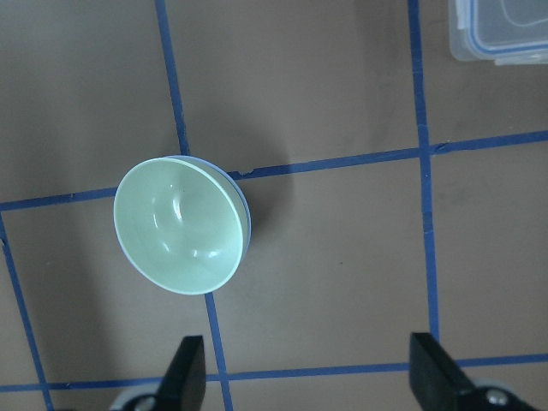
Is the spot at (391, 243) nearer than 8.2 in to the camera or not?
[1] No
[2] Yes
[1] No
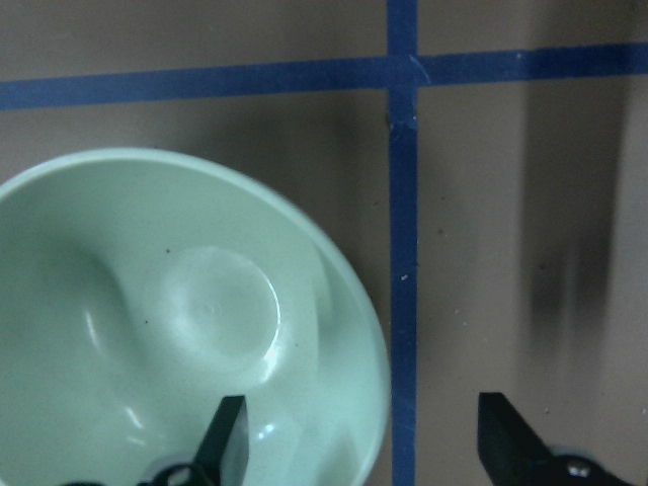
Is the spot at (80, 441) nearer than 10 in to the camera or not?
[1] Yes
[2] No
[1] Yes
